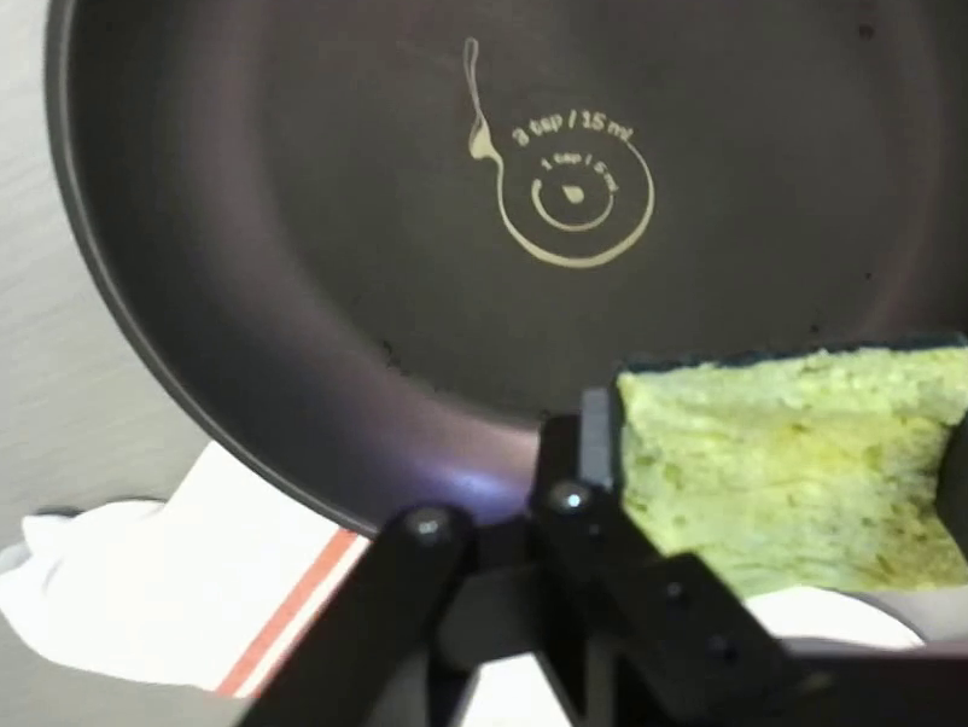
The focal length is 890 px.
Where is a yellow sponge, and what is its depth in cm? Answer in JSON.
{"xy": [782, 451], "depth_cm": 15.7}
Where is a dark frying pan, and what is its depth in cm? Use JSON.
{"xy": [488, 149], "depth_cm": 31.2}
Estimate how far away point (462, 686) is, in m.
0.117
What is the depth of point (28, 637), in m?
0.483
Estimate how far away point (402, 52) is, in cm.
29.4
